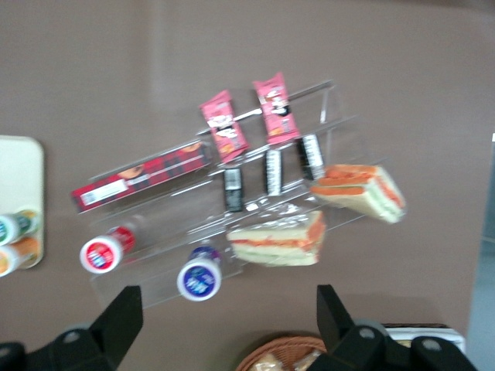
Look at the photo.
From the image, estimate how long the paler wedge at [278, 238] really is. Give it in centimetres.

14.3 cm

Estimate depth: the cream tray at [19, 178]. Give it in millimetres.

594 mm

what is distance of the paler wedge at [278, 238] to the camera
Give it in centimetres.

40.3 cm

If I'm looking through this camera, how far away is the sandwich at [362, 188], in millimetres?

378 mm

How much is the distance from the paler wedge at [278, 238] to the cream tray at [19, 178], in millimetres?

545 mm

